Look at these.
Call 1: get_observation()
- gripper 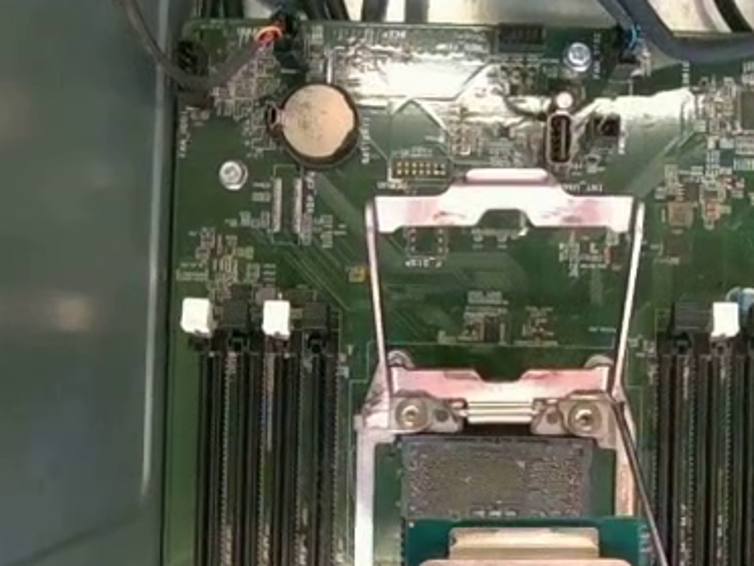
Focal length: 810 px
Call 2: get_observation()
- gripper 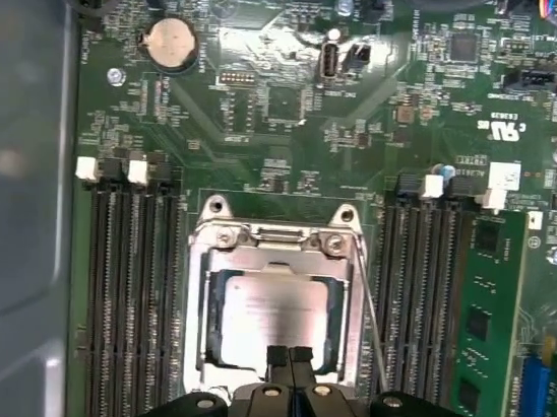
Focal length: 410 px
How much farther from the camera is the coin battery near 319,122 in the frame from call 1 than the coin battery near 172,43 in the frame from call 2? 52mm
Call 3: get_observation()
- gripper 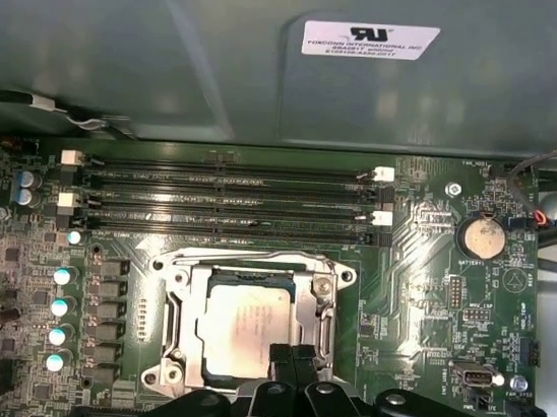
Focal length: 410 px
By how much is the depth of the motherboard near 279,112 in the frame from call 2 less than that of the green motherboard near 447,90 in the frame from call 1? 52mm
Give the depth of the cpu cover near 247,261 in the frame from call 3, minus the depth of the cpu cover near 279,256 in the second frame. 32mm
